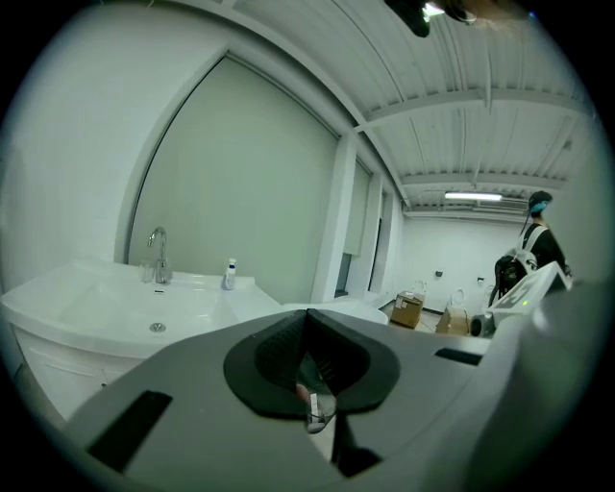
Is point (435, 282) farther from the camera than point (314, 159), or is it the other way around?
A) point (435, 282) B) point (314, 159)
A
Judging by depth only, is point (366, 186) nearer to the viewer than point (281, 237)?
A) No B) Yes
A
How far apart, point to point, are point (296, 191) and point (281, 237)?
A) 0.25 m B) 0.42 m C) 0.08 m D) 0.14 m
B
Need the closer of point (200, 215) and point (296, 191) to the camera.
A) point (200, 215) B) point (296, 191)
A
